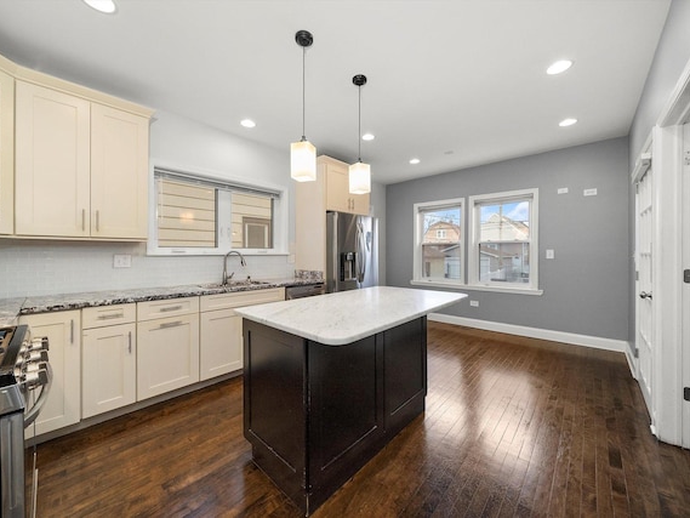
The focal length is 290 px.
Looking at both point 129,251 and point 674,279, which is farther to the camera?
point 129,251

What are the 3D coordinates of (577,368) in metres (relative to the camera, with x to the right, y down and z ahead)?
(2.48, 1.16, 3.13)

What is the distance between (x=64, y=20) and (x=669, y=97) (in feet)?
11.7

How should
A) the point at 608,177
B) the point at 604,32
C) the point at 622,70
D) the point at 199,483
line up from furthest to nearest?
the point at 608,177 > the point at 622,70 > the point at 604,32 > the point at 199,483

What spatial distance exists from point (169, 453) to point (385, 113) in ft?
10.8

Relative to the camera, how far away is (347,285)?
393cm

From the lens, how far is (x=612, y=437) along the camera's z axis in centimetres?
199

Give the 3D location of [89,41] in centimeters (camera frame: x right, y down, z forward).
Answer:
(-170, -145, 195)

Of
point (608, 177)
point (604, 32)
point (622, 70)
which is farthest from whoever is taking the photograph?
point (608, 177)

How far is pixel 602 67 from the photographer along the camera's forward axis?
7.35 ft

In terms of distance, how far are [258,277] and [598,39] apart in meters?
3.65

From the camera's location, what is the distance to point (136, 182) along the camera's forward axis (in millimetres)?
2457

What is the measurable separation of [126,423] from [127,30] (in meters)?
2.71

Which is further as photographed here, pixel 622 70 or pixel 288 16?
pixel 622 70

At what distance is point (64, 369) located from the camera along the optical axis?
1.96 m

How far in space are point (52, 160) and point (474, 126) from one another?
3788mm

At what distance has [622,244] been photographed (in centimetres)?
357

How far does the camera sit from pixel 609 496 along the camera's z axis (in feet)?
4.98

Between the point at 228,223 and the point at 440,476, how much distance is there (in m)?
3.09

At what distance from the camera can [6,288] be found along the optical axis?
213 cm

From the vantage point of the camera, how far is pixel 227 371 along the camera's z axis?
282 cm

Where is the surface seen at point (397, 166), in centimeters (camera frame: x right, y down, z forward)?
(84, -149, 474)

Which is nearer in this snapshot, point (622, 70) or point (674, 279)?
point (674, 279)
